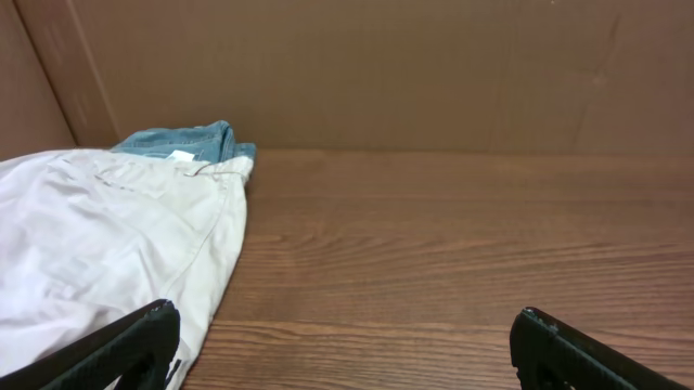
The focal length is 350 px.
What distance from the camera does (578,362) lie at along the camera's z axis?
69 mm

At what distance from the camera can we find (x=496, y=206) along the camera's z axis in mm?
471

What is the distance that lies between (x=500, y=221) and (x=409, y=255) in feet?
0.46

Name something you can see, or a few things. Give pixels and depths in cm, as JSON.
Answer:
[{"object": "brown cardboard wall", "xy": [412, 65], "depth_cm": 55.7}, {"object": "shorts", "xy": [110, 238], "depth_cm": 34.0}]

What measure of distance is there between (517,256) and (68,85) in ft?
2.50

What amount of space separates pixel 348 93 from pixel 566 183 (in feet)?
1.20

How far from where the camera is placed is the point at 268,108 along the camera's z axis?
1.998 ft

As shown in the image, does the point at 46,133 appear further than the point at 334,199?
Yes

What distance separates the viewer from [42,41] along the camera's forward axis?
1.900ft

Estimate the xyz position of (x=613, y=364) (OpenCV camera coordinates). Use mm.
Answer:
(48, 31, 63)

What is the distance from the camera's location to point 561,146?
0.61 metres

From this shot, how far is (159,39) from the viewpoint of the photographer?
0.56 m

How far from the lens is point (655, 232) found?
0.42 meters

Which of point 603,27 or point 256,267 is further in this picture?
point 603,27

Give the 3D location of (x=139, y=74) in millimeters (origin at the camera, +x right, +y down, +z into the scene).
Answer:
(-358, -208, 596)

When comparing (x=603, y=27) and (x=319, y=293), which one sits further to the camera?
(x=603, y=27)

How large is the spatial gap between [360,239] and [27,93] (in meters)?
0.62

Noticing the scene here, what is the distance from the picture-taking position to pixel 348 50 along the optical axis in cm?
55.2
